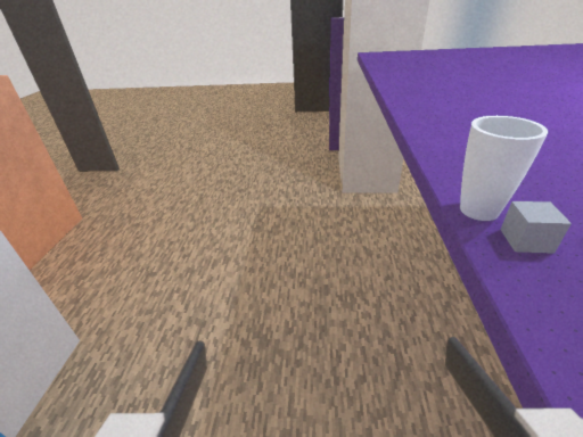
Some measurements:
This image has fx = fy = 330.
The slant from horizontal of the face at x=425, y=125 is 0°.
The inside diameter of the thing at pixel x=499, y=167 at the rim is 5.5 centimeters.
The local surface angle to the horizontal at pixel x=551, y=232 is 90°.
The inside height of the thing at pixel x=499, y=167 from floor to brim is 9.1 centimeters.
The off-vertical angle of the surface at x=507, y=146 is 2°.
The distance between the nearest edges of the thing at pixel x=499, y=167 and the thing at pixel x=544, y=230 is 1.0 centimeters.
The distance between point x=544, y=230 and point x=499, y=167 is 6.8 centimeters.
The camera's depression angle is 36°.
